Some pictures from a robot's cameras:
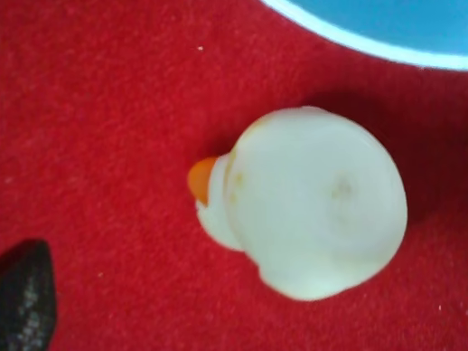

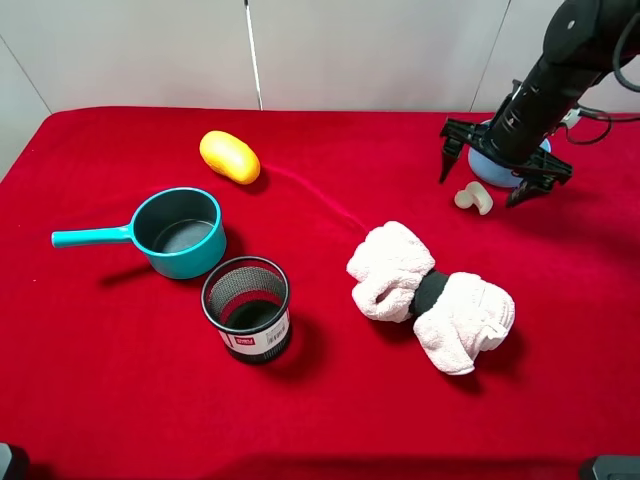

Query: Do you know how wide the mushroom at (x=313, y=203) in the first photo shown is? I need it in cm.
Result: 4.1 cm
